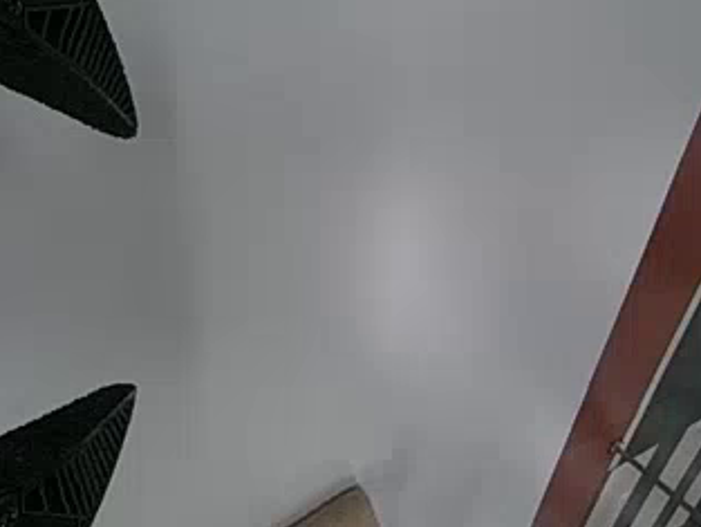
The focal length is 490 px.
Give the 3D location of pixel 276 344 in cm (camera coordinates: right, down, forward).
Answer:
(-4.9, 5.3, 31.7)

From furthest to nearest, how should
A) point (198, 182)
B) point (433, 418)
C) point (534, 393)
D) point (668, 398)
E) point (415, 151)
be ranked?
point (668, 398)
point (534, 393)
point (433, 418)
point (415, 151)
point (198, 182)

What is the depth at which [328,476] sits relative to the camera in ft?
1.355

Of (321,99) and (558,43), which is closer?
(321,99)

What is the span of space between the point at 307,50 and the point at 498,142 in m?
0.155

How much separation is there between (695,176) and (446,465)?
89.36 inches

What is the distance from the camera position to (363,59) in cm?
25.7

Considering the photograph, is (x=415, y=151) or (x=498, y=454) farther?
(x=498, y=454)

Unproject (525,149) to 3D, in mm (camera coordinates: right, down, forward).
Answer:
(123, -81, 348)

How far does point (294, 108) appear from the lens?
25.0cm

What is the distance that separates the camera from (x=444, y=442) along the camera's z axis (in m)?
0.484

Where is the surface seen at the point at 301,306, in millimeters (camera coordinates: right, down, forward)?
(-32, 27, 312)

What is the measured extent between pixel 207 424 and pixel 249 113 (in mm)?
204

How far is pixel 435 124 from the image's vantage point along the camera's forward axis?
29.9 centimetres

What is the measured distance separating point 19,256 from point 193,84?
4.46 inches

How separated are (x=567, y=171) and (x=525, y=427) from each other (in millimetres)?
311

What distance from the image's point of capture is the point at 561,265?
0.441 meters

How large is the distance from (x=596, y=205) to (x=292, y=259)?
0.283 m

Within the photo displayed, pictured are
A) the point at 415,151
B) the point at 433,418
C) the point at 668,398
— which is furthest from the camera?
the point at 668,398

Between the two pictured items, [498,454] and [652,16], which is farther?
[498,454]

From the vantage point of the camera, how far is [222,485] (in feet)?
1.160

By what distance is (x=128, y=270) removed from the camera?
9.63 inches

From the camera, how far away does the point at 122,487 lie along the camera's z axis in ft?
1.009
